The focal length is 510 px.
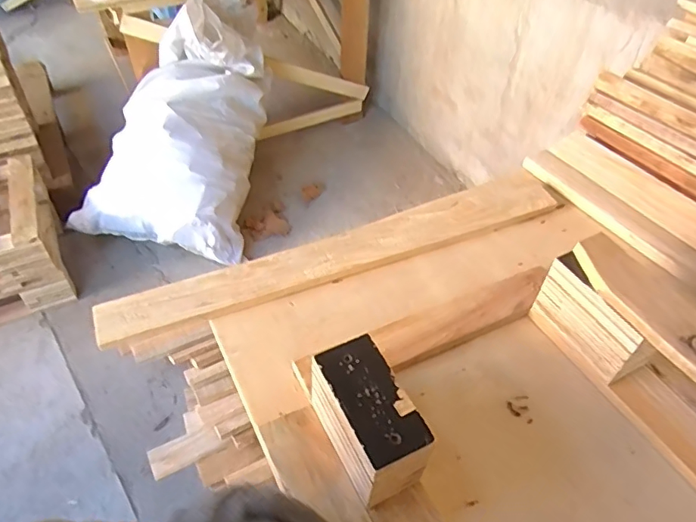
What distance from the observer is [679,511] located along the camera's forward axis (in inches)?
19.08

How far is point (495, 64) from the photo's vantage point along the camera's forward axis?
4.785ft

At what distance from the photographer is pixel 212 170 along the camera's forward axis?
1368 mm

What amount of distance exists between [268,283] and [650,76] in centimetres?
71.9

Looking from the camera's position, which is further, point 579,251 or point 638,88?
point 638,88

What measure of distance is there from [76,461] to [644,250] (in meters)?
1.158

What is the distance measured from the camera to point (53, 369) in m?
1.219

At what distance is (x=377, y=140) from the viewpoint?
1926mm

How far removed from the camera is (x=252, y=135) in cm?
153.0

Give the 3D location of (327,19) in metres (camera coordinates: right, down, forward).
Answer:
(-0.096, -1.092, 2.310)

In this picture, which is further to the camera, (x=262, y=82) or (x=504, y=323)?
(x=262, y=82)

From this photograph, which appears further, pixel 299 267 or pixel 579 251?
pixel 299 267

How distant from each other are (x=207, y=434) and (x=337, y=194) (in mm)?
961

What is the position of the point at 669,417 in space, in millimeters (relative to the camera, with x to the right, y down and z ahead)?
(329, 161, 544)

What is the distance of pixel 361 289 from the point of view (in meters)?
0.647

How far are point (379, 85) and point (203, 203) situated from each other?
103.7 centimetres

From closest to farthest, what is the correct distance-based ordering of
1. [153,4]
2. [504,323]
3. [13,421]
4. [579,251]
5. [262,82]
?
[579,251], [504,323], [13,421], [153,4], [262,82]

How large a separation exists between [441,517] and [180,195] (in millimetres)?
1101

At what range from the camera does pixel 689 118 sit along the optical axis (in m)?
0.771

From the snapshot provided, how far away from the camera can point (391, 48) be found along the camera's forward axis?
76.27 inches

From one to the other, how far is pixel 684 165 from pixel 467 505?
583mm

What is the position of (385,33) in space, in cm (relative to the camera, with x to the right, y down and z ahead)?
(13.9, -86.0, 194.4)

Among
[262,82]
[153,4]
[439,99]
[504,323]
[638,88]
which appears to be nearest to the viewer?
[504,323]
